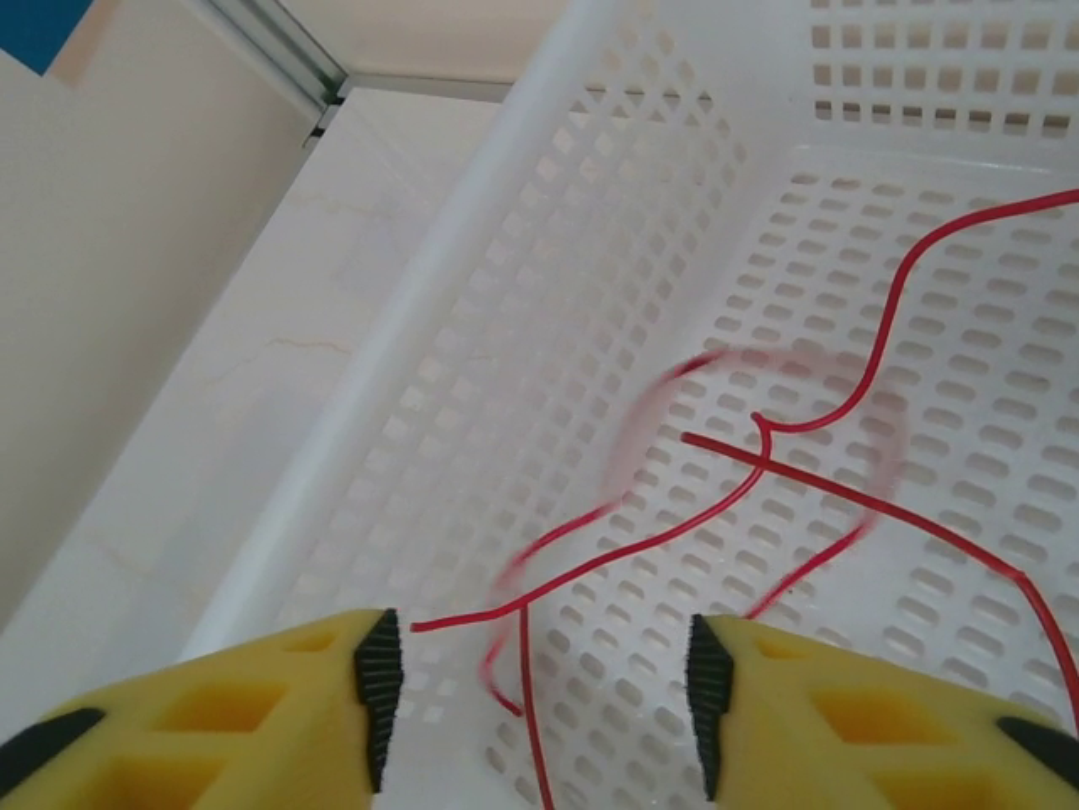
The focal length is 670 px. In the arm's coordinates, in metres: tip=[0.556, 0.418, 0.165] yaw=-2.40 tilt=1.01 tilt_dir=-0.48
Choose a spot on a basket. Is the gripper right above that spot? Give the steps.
Basket: pixel (702, 172)
Going straight down, the gripper lands at: (750, 686)
Offset right in the image ~ 0.012 m, after correcting for the viewing angle (in raw pixels, the point is left of the landing spot)
Offset up in the image ~ 0.172 m
Image right, in the arm's axes = (cos(yaw), sin(yaw)) = (cos(-2.40), sin(-2.40)) = (-0.737, -0.675)
Image up, in the arm's axes = (-sin(yaw), cos(yaw)) = (0.675, -0.737)
Move = offset right * image right + offset up * image up = 0.012 * (-0.737, -0.675) + 0.172 * (0.675, -0.737) = (0.107, -0.135) m
New position = tip + move = (0.556, 0.418) + (0.107, -0.135) = (0.663, 0.283) m
Distance to move = sqrt(0.107**2 + (-0.135)**2) = 0.172 m
Lined up (within 0.02 m)? 0.172 >= 0.02, so no
